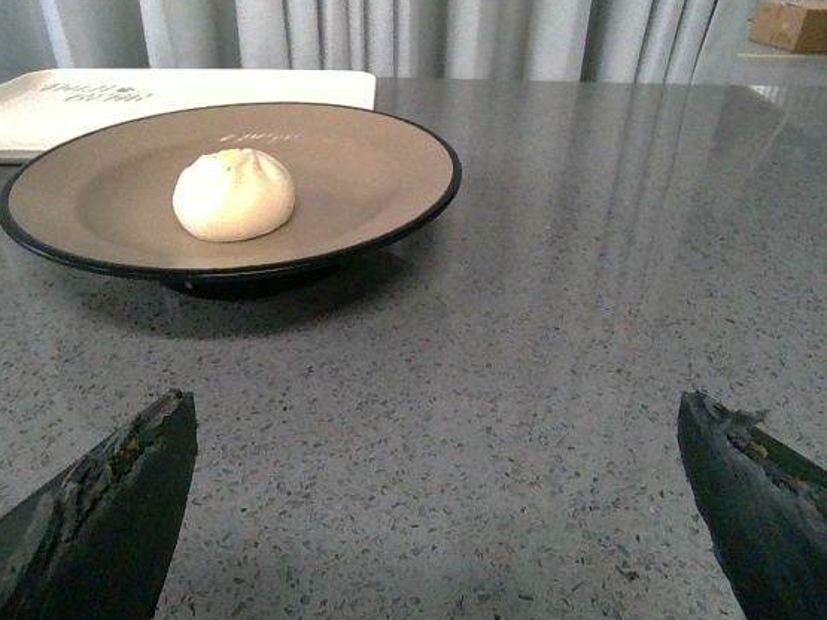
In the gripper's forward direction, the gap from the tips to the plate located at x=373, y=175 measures 251 mm.
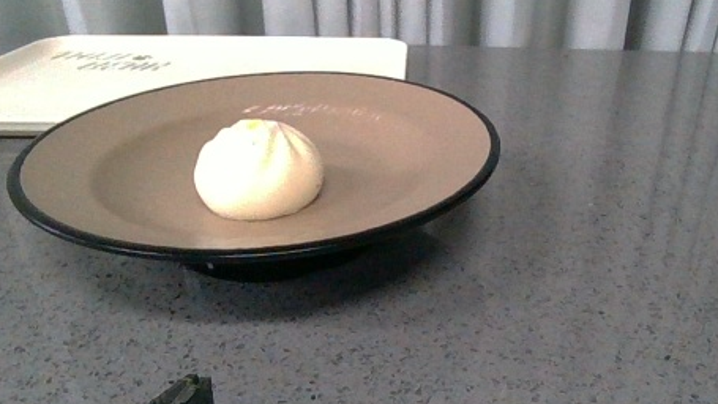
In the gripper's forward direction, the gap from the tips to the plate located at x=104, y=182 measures 202 mm.
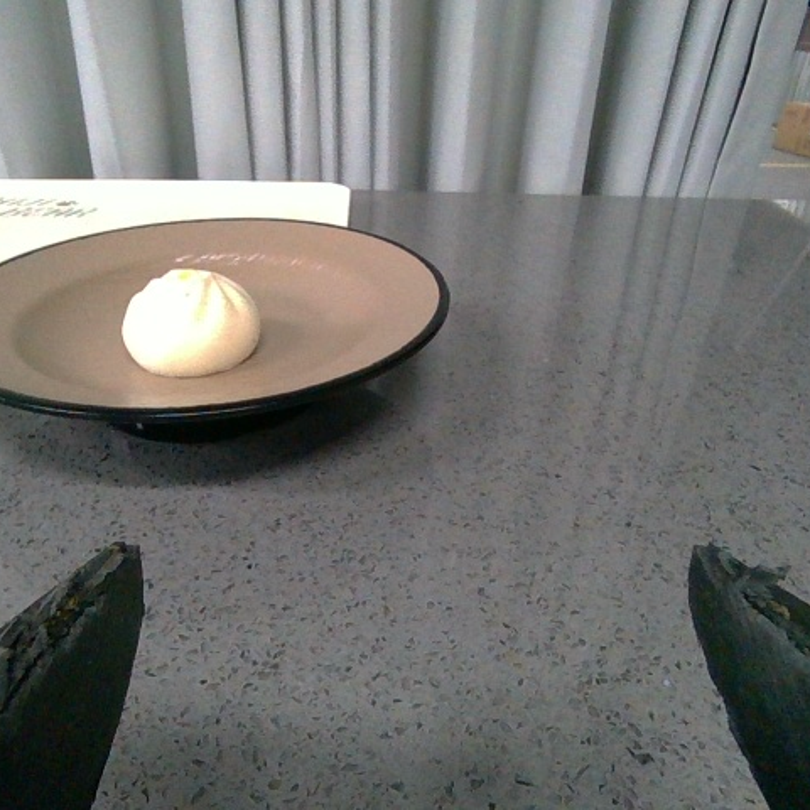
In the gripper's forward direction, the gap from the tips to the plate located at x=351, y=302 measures 247 mm.
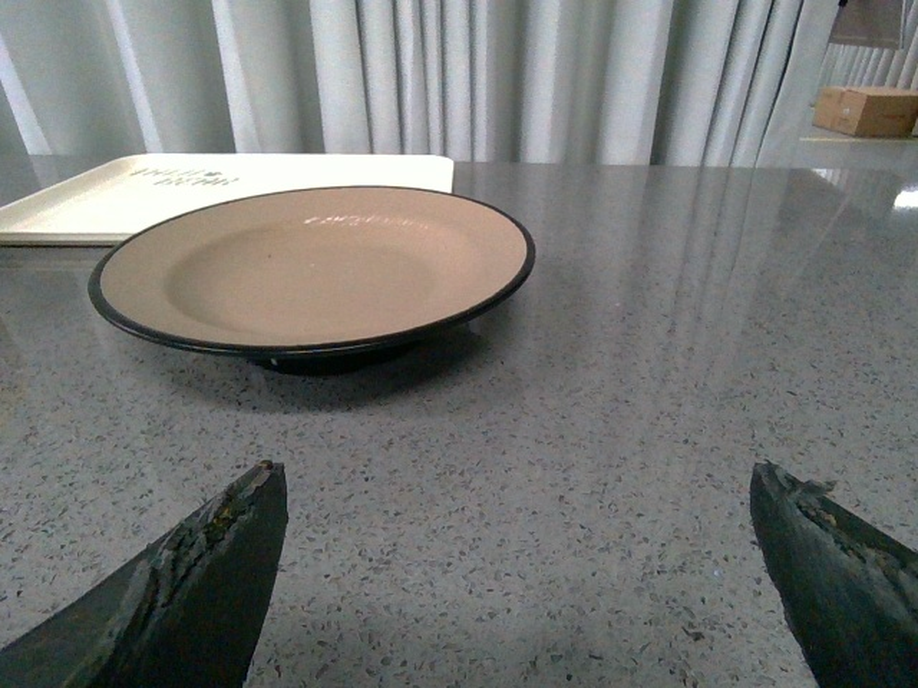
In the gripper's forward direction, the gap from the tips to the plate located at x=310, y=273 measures 252 mm.
